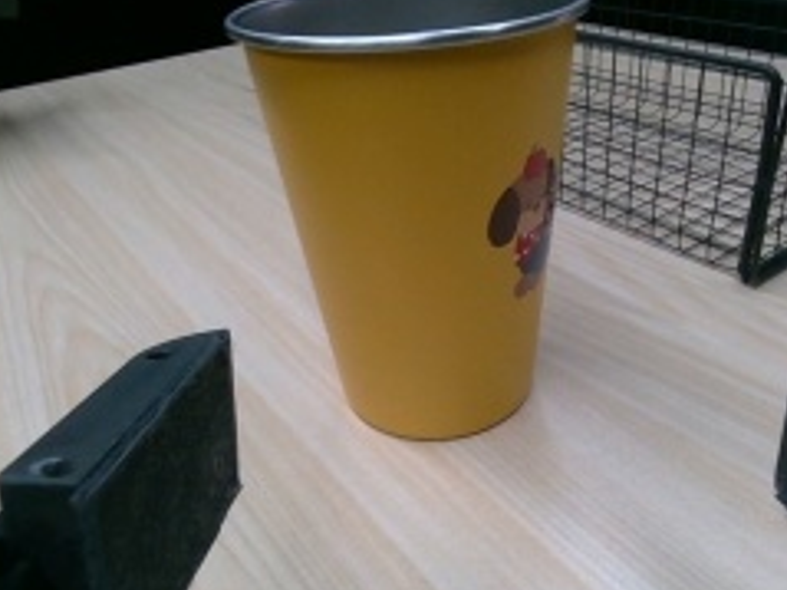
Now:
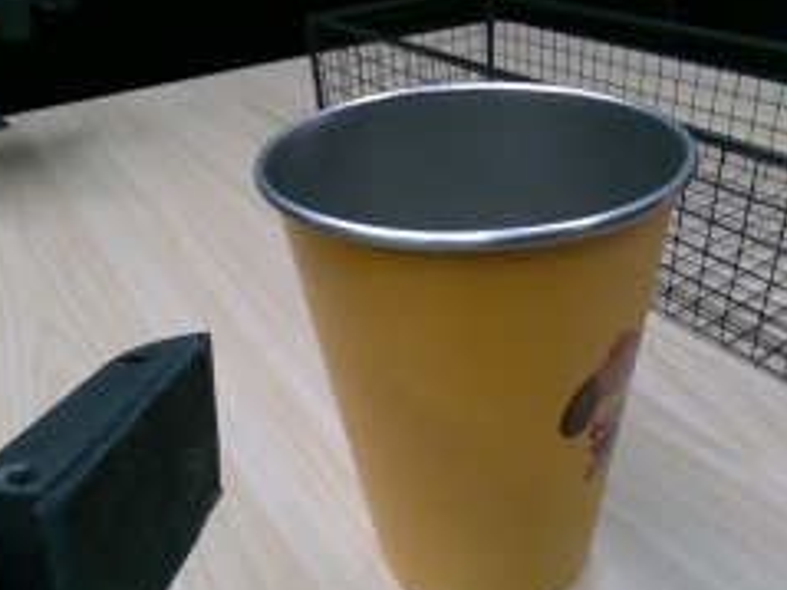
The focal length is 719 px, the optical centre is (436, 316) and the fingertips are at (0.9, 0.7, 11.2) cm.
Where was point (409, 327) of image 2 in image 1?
[357, 134]
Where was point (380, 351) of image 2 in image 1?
[334, 163]
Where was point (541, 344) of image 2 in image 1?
[466, 146]
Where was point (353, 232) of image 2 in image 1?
[307, 44]
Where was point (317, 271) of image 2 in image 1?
[276, 97]
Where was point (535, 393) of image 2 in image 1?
[464, 197]
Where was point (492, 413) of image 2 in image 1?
[430, 217]
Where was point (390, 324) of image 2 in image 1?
[341, 134]
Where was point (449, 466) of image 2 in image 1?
[397, 276]
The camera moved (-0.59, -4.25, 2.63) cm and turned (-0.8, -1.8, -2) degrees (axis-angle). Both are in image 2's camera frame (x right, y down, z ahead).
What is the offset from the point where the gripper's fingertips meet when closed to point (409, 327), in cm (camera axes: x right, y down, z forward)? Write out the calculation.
In image 1: (357, 134)
Lens distortion: small
With the camera's turn undone = (357, 134) rotated by (0.8, 1.8, 2) degrees = (386, 122)
Parallax in y = 122 - 327 = -205 px
Pixels from centre = 122 - 316 = -194 px
Depth = (focal length * move down - pixels from centre * move ahead) / parallax = (719 * (-4.25) - (-194) * 2.63) / (-205) = (-3055.75 - (-510.22)) / (-205) = -2545.53 / (-205) = 12.4 cm
Right of the camera = (x - centre x) * depth / focal length = (409 - 436) * 12.4 / 719 = -0.5 cm
Down from the camera = (y - centre y) * depth / focal length = (327 - 316) * 12.4 / 719 = 0.2 cm
From the fingertips = (right, down, depth) - fingertips = (-0.5, 0.2, 12.4) - (0.9, 0.7, 11.2) = (-1.4, -0.5, 1.2) cm
Is that point where the fingertips would close? maybe
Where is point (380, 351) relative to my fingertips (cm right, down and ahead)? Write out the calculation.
In image 1: (334, 163)
Lens distortion: small
With the camera's turn undone = (334, 163) rotated by (0.8, 1.8, 2) degrees = (362, 150)
Parallax in y = 150 - 351 = -201 px
Pixels from centre = 150 - 316 = -166 px
Depth = (focal length * move down - pixels from centre * move ahead) / parallax = (719 * (-4.25) - (-166) * 2.63) / (-201) = (-3055.75 - (-436.58)) / (-201) = -2619.17 / (-201) = 13.0 cm
Right of the camera = (x - centre x) * depth / focal length = (380 - 436) * 13.0 / 719 = -1.0 cm
Down from the camera = (y - centre y) * depth / focal length = (351 - 316) * 13.0 / 719 = 0.6 cm
From the fingertips = (right, down, depth) - fingertips = (-1.0, 0.6, 13.0) - (0.9, 0.7, 11.2) = (-1.9, -0.1, 1.8) cm
Is that point where the fingertips would close? no
